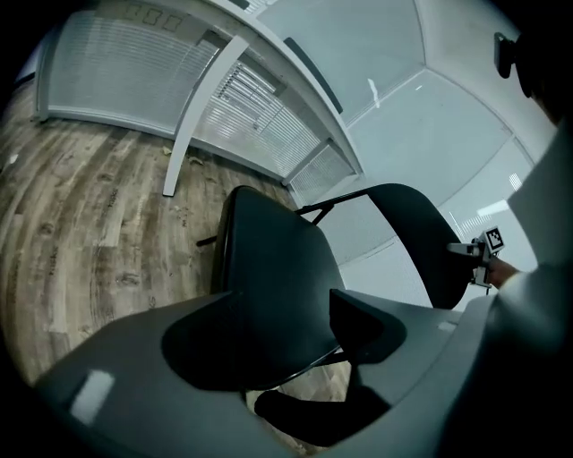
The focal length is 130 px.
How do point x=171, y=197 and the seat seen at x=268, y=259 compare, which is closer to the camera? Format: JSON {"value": "seat seen at x=268, y=259"}
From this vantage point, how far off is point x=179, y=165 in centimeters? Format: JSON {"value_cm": 44.0}
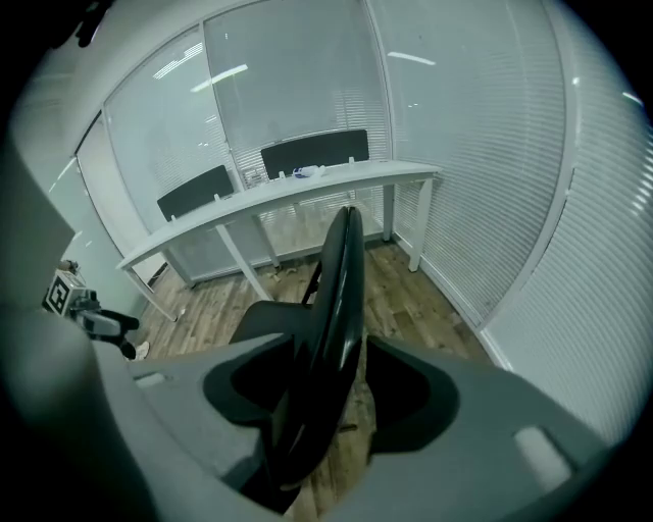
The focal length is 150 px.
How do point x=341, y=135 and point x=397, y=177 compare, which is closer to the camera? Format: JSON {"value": "point x=397, y=177"}
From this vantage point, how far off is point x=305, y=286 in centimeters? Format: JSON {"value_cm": 119.9}
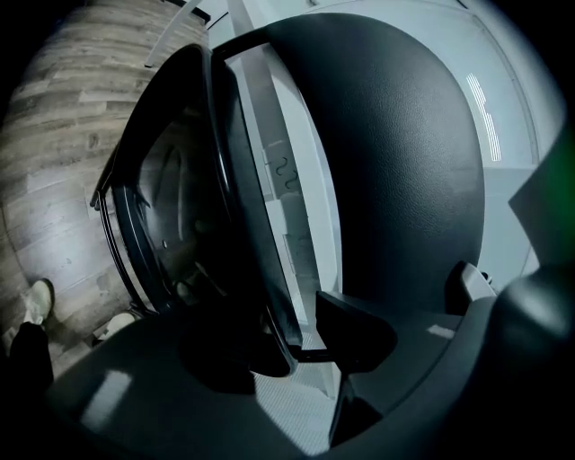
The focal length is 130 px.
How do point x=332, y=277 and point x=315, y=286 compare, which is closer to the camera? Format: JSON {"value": "point x=332, y=277"}
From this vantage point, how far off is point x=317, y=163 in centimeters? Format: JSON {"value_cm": 12.6}
